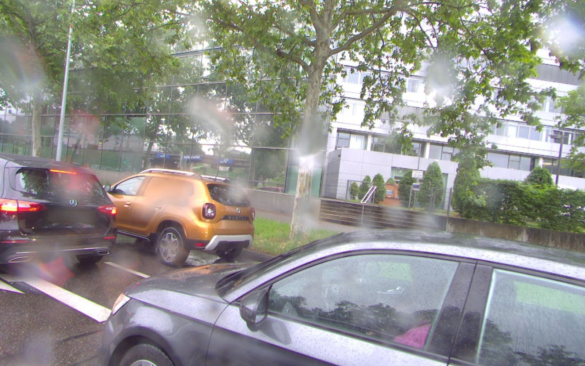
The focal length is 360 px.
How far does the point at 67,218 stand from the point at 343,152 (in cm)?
3437

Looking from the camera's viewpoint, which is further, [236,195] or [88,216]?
[236,195]

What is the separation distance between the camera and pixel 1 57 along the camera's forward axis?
1549 centimetres

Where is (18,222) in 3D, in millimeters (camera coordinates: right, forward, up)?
(-3377, 4334, -468)

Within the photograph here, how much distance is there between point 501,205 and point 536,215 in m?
1.28

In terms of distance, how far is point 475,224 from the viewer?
623 inches

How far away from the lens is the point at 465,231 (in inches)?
630

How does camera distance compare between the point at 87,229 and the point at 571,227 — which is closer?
the point at 87,229

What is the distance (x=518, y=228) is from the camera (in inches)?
593

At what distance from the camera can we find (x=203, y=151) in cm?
2389

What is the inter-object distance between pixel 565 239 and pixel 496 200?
2.69 meters

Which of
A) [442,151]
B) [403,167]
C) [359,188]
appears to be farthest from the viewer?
[442,151]

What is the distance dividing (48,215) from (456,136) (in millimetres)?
8445

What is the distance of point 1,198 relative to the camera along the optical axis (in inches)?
165

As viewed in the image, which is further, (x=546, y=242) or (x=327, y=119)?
(x=546, y=242)

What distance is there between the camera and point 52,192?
16.3 feet

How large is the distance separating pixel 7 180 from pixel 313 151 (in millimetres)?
6967

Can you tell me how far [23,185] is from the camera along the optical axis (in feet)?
14.5

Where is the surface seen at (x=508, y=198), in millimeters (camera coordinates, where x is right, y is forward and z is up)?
(9001, 15393, -609)

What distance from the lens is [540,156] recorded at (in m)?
47.0

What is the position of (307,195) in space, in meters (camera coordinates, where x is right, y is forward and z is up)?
(0.42, 9.98, -0.32)

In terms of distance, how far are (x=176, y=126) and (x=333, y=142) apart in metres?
19.0

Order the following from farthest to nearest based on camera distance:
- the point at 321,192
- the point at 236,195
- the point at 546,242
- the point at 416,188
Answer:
the point at 416,188, the point at 321,192, the point at 546,242, the point at 236,195
